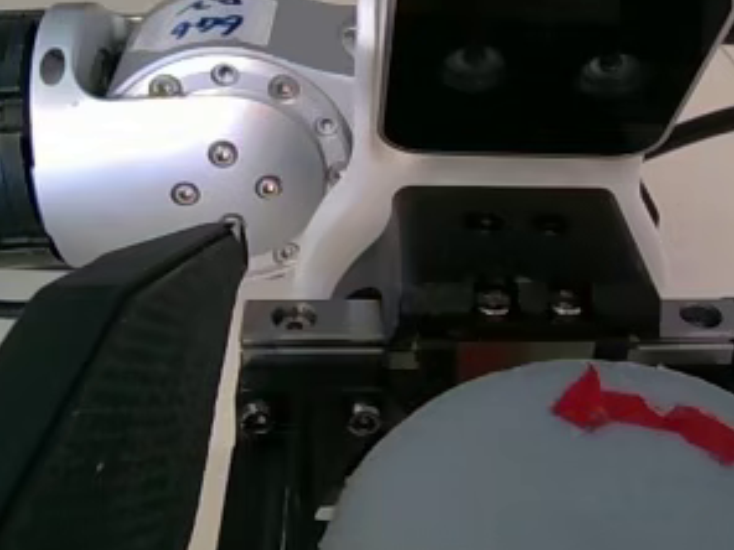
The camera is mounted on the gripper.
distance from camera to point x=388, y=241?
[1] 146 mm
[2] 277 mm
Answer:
1
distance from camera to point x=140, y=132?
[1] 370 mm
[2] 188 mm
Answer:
2
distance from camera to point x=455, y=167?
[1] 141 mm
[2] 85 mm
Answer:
1
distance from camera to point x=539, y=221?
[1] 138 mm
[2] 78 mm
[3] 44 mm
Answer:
1
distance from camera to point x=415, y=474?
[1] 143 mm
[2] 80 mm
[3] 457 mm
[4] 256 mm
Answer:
2
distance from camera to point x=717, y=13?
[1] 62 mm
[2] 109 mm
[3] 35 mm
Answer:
2
